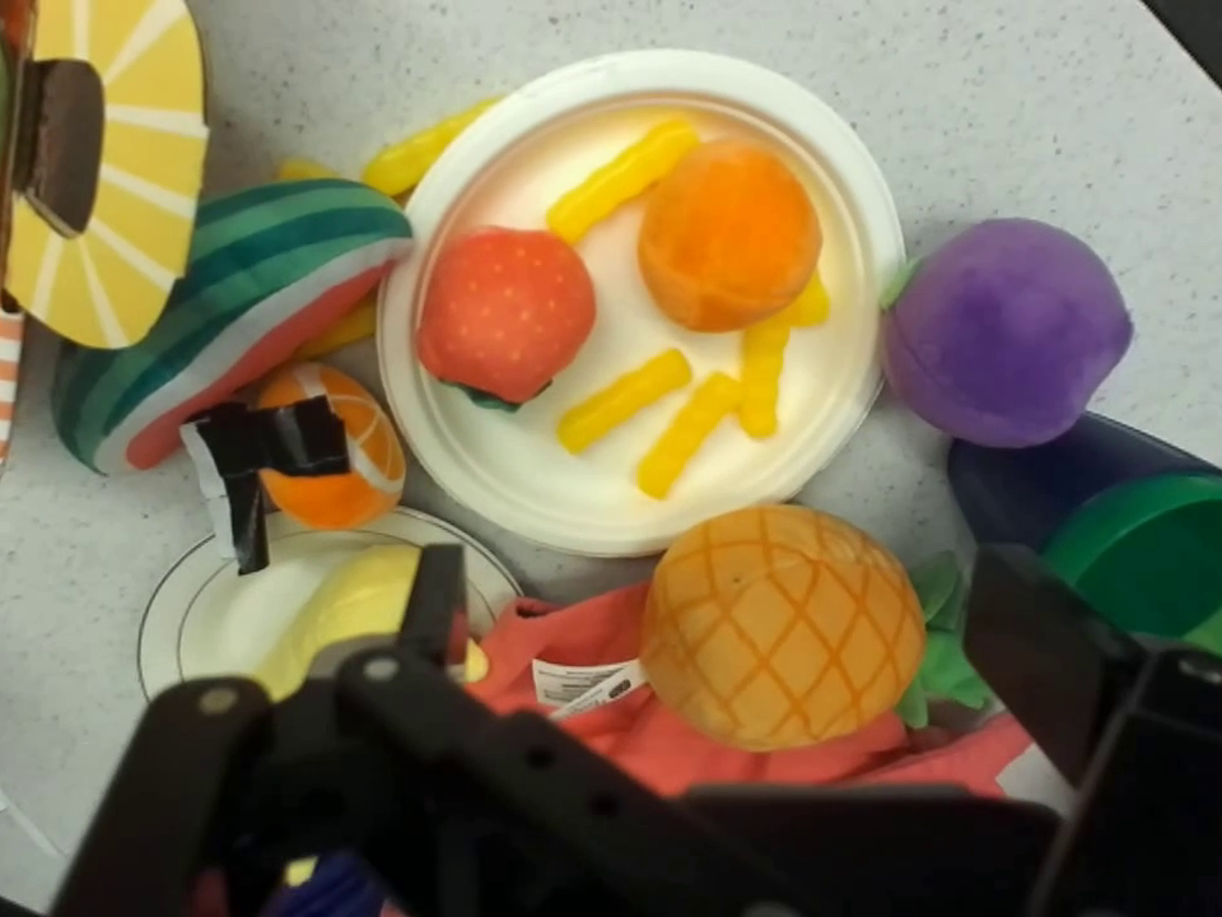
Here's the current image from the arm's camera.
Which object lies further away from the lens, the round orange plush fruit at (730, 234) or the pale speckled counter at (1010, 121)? the pale speckled counter
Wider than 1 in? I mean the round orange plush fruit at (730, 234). yes
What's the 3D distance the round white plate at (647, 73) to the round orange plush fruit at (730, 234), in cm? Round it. 6 cm
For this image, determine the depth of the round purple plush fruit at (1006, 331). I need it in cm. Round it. 27 cm
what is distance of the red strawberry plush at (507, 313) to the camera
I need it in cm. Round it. 27 cm
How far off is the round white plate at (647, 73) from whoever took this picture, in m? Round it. 0.27 m
